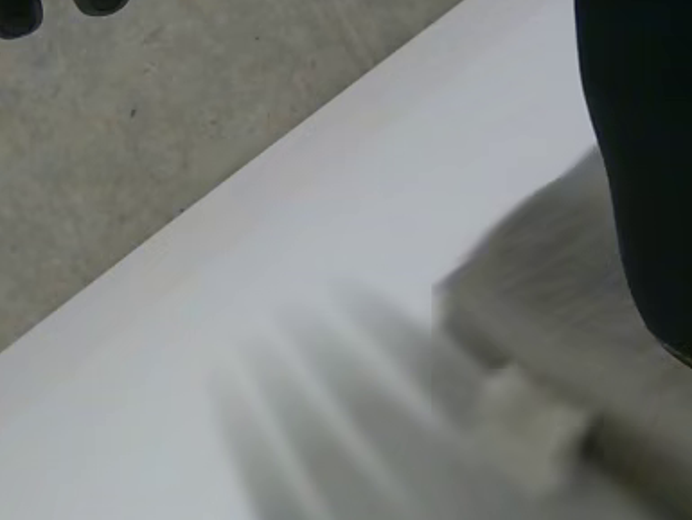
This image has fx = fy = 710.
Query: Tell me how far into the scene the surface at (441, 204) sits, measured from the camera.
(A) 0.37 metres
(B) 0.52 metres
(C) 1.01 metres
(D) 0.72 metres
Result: (A)
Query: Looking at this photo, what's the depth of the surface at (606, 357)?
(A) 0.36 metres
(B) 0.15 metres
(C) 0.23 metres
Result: (C)
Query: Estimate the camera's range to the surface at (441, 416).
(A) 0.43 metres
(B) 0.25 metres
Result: (B)
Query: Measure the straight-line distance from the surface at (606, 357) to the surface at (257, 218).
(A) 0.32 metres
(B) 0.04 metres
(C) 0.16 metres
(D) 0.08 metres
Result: (A)
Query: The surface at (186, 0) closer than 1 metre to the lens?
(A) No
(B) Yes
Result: (B)
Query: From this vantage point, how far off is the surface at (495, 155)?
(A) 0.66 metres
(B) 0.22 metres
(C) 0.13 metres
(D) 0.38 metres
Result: (D)
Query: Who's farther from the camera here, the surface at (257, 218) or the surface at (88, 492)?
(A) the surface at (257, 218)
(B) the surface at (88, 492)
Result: (A)
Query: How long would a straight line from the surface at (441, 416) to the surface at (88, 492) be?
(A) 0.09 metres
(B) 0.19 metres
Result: (B)
